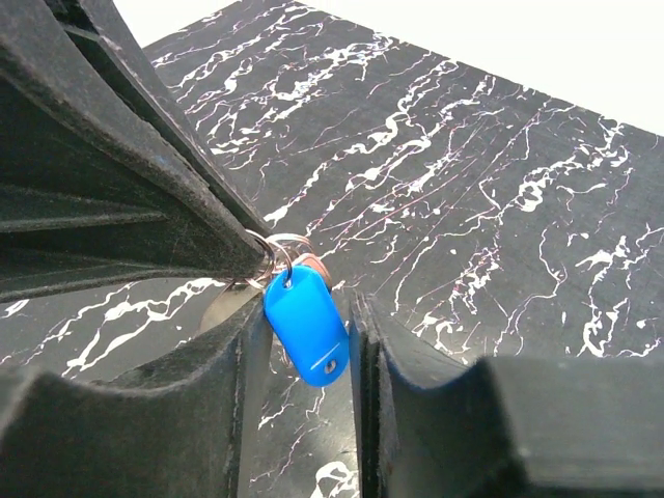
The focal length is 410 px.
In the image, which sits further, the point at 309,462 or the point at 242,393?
the point at 309,462

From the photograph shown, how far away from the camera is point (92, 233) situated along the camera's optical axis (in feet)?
0.322

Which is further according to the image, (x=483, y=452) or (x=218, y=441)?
(x=218, y=441)

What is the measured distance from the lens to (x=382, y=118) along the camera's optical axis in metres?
0.480

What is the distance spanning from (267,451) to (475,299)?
0.199m

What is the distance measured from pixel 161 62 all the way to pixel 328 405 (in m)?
0.522

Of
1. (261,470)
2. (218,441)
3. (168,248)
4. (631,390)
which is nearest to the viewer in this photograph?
(631,390)

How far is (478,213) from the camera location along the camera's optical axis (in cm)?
39.2

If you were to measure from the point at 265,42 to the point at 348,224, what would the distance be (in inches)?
14.44

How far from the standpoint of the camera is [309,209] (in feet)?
1.310

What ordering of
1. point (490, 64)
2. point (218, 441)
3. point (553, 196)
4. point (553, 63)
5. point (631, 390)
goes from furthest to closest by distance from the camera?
1. point (490, 64)
2. point (553, 63)
3. point (553, 196)
4. point (218, 441)
5. point (631, 390)

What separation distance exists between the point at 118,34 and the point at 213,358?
69mm

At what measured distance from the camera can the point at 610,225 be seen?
0.378 metres

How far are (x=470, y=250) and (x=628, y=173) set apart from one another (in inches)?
8.13

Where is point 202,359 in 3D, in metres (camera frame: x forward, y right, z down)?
(0.083, -0.026, 0.022)

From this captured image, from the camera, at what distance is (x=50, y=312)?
13.33 inches

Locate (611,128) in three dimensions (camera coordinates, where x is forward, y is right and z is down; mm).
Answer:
(463, 320, -143)

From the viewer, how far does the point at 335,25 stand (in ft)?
2.027

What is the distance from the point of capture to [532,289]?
1.116ft

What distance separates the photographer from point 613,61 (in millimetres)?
464

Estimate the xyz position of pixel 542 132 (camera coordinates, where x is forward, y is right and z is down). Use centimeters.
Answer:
(46.1, 23.8, -13.7)

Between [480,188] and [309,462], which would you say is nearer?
[309,462]

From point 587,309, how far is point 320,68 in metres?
0.429
